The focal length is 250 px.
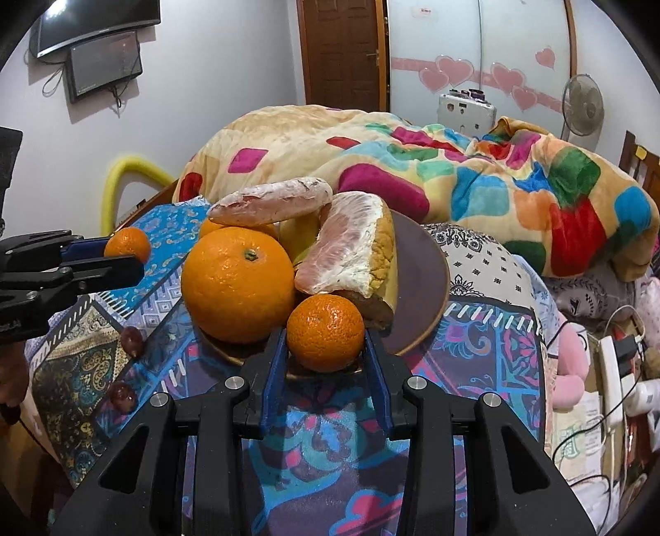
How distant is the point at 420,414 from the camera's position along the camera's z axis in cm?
6.3

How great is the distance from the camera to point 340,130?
25.31 inches

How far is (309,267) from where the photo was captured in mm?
135

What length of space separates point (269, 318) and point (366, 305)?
51 millimetres

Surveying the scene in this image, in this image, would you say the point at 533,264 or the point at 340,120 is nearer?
the point at 533,264

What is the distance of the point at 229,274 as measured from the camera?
115 millimetres

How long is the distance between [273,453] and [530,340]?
18.1 cm

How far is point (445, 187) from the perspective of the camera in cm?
39.7

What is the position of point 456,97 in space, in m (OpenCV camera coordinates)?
(0.820, -1.077, 1.117)

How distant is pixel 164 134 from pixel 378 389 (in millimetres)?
1585

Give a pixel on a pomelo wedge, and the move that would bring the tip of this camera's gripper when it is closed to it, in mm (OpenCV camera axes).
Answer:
(350, 255), offset (13, -46, -2)

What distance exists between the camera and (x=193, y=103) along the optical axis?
1.183 m

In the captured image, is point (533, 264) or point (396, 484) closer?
point (396, 484)

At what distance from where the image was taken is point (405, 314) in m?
0.149

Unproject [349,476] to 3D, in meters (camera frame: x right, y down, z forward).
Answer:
(0.013, 0.099, 0.095)

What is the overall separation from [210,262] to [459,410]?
12.2 cm

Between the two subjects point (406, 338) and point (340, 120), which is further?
point (340, 120)

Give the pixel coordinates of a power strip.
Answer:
[615, 367]

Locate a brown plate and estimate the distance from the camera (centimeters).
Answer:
(424,289), 16.0 centimeters

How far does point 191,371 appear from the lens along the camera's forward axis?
5.60 inches
